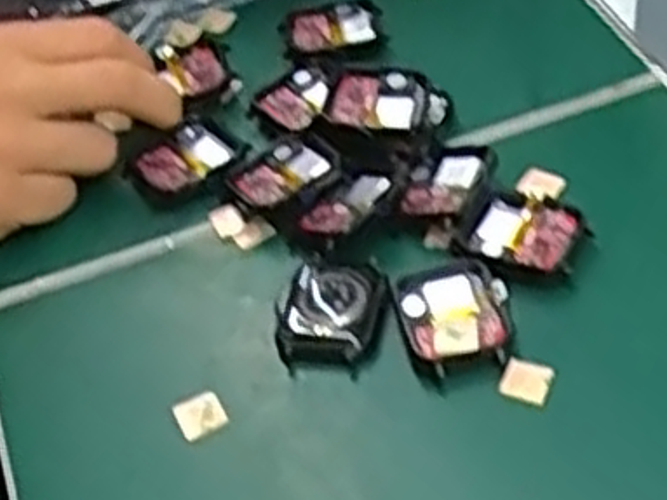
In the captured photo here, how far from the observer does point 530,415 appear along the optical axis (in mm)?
405

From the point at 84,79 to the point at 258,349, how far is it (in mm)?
132

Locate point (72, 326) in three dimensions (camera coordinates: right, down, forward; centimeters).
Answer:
(-9.7, 2.8, 45.7)

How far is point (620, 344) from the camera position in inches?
16.41

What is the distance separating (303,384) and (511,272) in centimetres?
8.5

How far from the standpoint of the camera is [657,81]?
0.514 metres

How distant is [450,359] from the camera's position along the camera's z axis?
419mm

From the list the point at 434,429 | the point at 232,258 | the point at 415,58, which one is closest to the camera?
the point at 434,429

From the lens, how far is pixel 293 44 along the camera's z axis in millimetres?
556

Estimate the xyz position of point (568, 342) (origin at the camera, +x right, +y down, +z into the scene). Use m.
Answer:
(0.083, 0.033, 0.421)

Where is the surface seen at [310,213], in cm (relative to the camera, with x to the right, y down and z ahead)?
(-0.9, -1.4, 47.6)

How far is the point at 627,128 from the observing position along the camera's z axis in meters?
0.500

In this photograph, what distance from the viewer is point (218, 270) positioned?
46.8cm

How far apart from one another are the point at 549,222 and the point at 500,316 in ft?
0.165

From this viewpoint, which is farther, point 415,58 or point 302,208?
point 415,58

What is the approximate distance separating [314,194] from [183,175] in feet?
0.190

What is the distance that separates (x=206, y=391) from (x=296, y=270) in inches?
2.31

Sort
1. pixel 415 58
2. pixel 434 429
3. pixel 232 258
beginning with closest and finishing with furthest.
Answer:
pixel 434 429, pixel 232 258, pixel 415 58

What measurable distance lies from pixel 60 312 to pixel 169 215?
5.9 cm

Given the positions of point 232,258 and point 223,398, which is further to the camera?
point 232,258

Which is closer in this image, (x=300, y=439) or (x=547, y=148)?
(x=300, y=439)

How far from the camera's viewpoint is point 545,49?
587 mm

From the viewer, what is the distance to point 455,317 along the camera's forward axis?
1.402 ft
